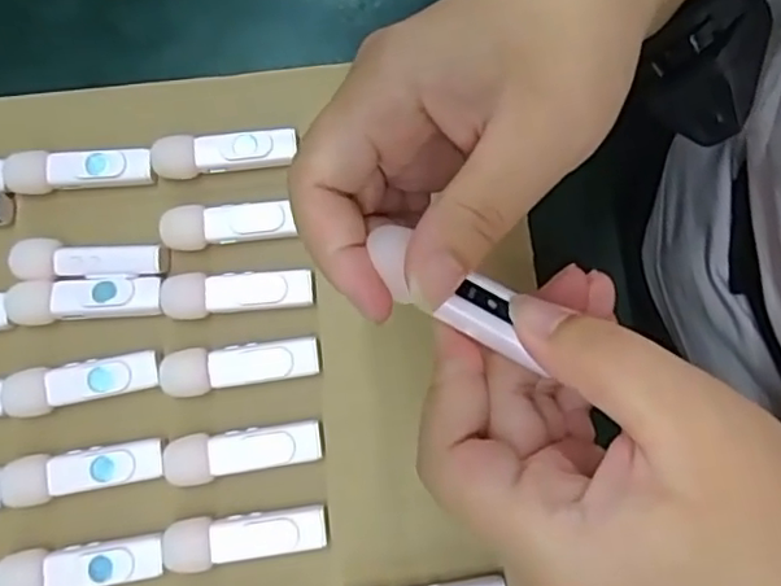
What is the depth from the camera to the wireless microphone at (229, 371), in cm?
31.0
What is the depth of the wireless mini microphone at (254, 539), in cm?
29.4
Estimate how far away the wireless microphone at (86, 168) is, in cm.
33.0
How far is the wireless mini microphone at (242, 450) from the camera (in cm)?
30.2
